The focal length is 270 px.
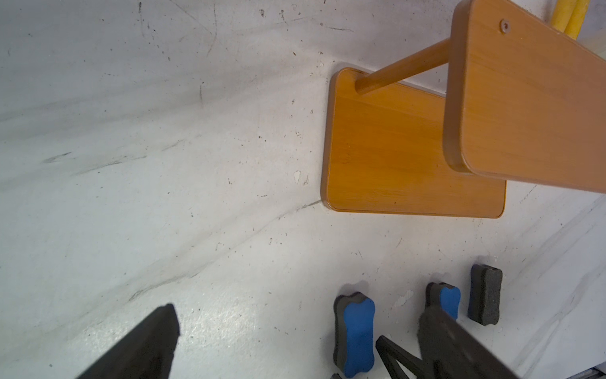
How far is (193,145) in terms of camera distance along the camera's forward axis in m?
0.218

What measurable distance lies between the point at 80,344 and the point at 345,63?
0.313 meters

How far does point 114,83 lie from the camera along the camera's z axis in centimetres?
19.2

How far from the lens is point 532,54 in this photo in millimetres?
160

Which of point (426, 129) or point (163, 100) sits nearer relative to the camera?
point (163, 100)

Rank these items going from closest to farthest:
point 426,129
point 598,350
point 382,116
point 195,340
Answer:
point 195,340 → point 382,116 → point 426,129 → point 598,350

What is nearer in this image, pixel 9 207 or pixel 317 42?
pixel 9 207

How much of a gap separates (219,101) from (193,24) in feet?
0.197

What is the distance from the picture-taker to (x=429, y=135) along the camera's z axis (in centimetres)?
31.5

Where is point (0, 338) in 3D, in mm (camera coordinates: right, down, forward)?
(-197, 90, 180)

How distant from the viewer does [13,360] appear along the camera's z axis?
0.603 feet

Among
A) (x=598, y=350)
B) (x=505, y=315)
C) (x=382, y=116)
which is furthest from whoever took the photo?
(x=598, y=350)

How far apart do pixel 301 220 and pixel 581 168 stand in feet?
0.719

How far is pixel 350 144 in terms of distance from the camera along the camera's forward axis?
271mm

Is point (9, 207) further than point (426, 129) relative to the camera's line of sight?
No

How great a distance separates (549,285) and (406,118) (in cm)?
41.5

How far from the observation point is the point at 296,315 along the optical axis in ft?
0.884

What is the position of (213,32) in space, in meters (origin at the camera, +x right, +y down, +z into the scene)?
(-0.075, -0.124, 0.217)

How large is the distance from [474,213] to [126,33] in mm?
421

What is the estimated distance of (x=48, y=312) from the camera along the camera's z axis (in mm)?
189

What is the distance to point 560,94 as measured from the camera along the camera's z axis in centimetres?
17.6

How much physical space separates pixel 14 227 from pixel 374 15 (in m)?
0.351

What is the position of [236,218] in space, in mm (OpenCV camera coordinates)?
(-58, 23, 238)
